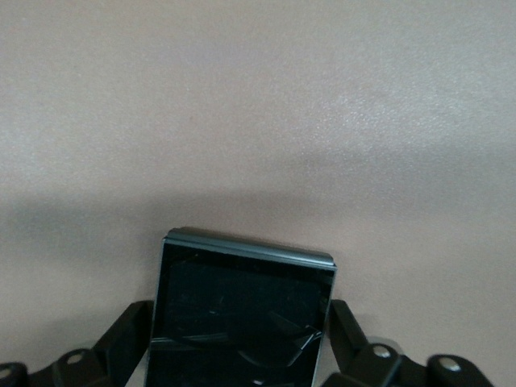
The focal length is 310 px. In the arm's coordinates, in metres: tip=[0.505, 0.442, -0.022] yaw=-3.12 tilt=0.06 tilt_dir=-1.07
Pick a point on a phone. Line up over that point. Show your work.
Phone: pixel (241, 315)
Spot straight below the gripper: (238, 308)
Offset right in the picture ≈ 0.004 m
Offset up in the picture ≈ 0.012 m (measured parallel to the ground, though from here the point appears below the landing spot)
Picture right, in the arm's axes = (cos(yaw), sin(yaw)) = (cos(-3.12), sin(-3.12)) = (-1.000, -0.022)
Picture up, in the arm's axes = (-sin(yaw), cos(yaw)) = (0.022, -1.000)
Move = offset right * picture right + offset up * picture up = 0.004 * (-1.000, -0.022) + 0.012 * (0.022, -1.000) = (-0.004, -0.012) m
New position = tip + move = (0.505, 0.442) + (-0.004, -0.012) = (0.501, 0.430) m
Length of the move = sqrt((-0.004)^2 + (-0.012)^2) = 0.013 m
Lined up to begin with (within 0.02 m)? 0.013 < 0.02, so yes
